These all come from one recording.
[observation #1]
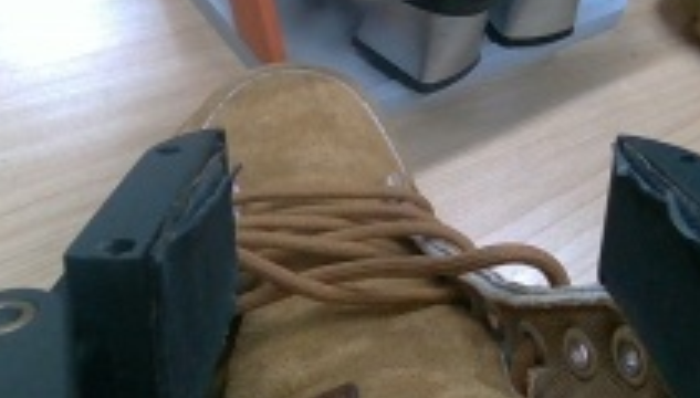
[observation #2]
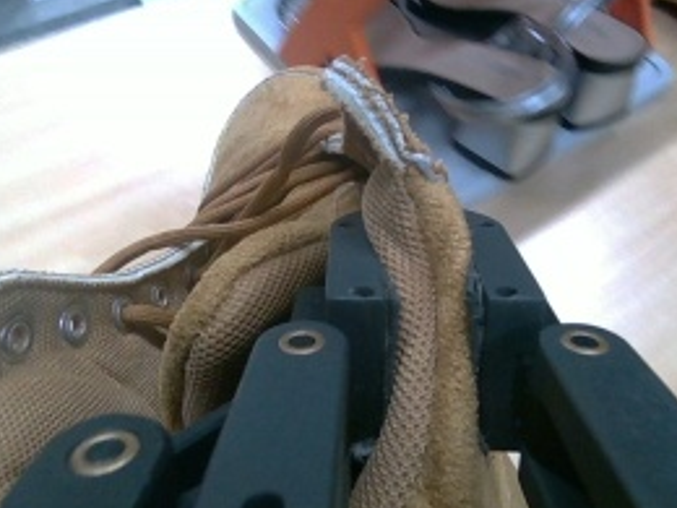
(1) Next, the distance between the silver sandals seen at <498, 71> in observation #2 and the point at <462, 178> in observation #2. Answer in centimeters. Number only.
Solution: 6.5
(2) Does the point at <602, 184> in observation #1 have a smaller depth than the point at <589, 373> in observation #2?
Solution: No
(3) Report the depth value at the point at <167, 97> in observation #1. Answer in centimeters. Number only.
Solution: 33.0
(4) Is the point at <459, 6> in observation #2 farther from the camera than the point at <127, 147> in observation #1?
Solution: Yes
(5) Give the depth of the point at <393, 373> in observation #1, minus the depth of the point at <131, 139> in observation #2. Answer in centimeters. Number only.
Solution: -23.5
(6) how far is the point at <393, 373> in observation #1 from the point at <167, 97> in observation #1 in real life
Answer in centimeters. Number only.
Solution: 22.6
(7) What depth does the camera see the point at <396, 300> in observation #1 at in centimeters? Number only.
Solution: 16.4
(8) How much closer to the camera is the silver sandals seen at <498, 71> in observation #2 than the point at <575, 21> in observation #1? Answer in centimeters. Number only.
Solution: 8.8
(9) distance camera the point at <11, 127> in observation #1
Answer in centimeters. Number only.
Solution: 30.4
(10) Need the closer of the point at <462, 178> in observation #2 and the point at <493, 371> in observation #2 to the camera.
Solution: point at <493, 371> in observation #2
